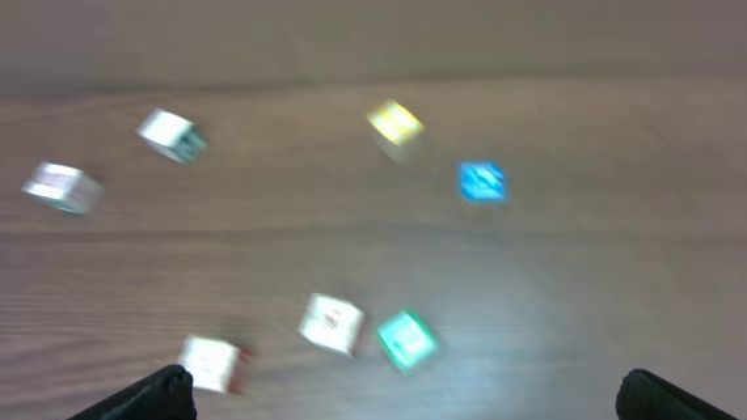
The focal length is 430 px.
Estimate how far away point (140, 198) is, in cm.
37.7
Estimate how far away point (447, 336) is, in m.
0.302
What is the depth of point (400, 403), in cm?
28.5
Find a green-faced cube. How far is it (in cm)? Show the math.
Location: (171, 132)
Endpoints: (161, 153), (183, 119)
Span in pixels = √((183 - 161)² + (153 - 119)²) = 40 px
Physical span ≈ 3.5 cm
Distance = focal length × physical span / span in pixels = 430 × 3.5 / 40 = 37.6 cm
